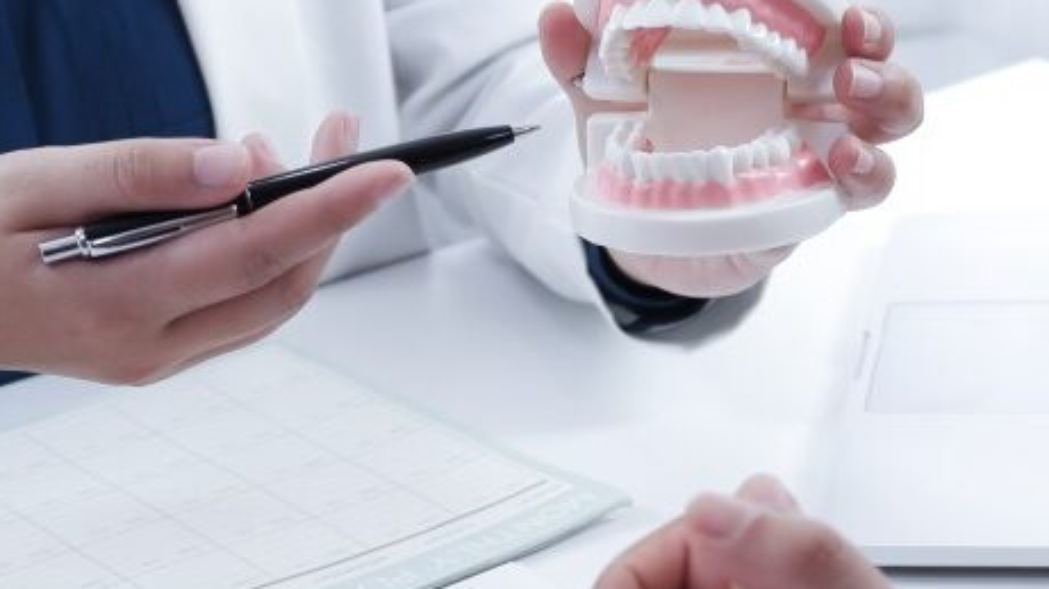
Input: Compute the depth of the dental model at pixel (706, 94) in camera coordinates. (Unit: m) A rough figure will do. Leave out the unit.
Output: 0.91
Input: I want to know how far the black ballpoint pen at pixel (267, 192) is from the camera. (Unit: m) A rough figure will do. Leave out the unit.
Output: 0.87
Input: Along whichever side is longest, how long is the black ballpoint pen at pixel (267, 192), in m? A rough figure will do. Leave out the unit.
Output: 0.13
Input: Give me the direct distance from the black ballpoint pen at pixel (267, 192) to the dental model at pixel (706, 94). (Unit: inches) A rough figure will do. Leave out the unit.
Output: 5
